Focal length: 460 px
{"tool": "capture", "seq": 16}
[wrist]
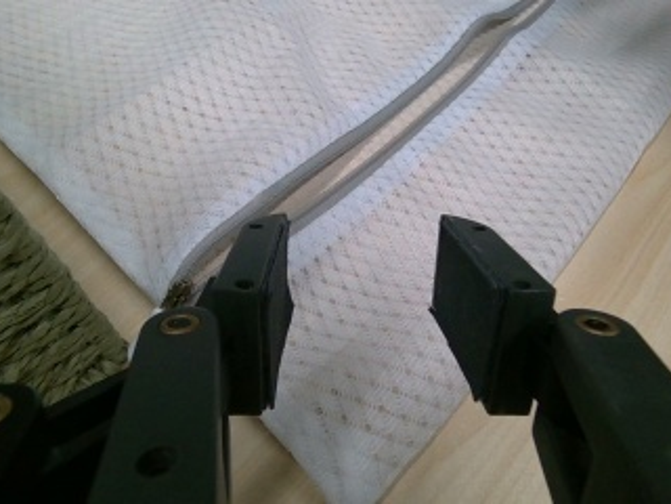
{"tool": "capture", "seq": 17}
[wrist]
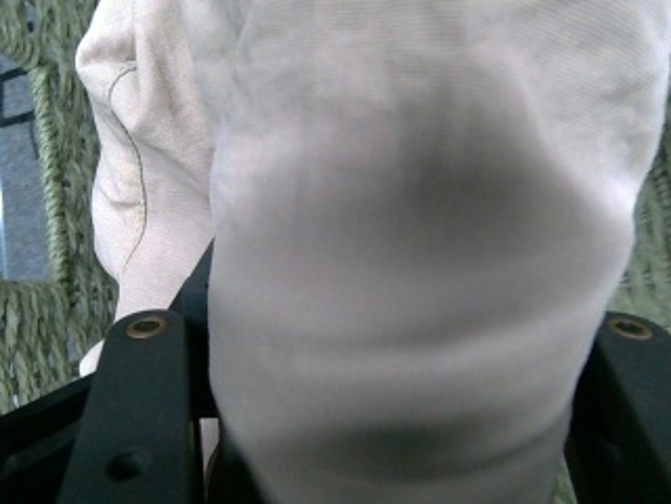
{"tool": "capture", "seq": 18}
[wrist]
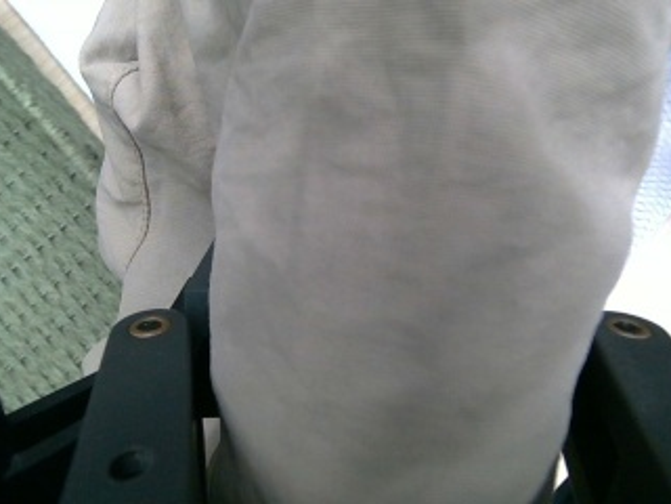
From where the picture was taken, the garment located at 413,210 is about 5.5 centimetres away.
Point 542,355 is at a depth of 6.0 centimetres.
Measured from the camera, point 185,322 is 8.1 centimetres away.
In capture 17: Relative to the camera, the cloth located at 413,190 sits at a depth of 5.5 centimetres.
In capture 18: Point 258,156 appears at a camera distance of 6.1 centimetres.
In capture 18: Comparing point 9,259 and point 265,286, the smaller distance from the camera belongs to point 265,286.
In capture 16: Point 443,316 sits 10.5 centimetres from the camera.
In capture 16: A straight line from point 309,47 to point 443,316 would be 16.2 centimetres long.
